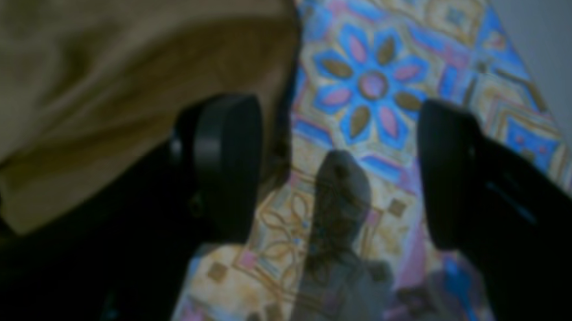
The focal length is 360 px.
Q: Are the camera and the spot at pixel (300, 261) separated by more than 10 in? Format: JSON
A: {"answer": false}
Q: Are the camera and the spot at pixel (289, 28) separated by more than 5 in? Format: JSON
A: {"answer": true}
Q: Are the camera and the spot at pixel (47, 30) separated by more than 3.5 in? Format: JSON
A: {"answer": true}
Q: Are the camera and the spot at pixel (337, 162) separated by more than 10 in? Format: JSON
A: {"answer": false}
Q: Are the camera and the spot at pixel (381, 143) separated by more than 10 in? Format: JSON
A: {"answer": false}
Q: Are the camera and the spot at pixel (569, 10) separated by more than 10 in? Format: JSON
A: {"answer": false}
